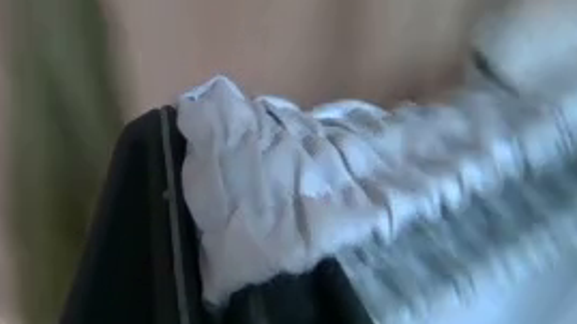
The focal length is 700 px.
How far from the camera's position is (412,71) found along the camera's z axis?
107.1 cm

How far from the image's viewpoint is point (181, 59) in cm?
79.0

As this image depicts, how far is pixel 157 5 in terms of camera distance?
0.723 metres

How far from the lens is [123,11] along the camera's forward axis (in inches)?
27.81

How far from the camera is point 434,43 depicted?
1055 mm

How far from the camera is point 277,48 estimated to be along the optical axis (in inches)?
34.53

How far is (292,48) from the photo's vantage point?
2.930 ft

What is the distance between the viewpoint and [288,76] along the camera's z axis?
924mm

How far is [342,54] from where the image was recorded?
95.5cm
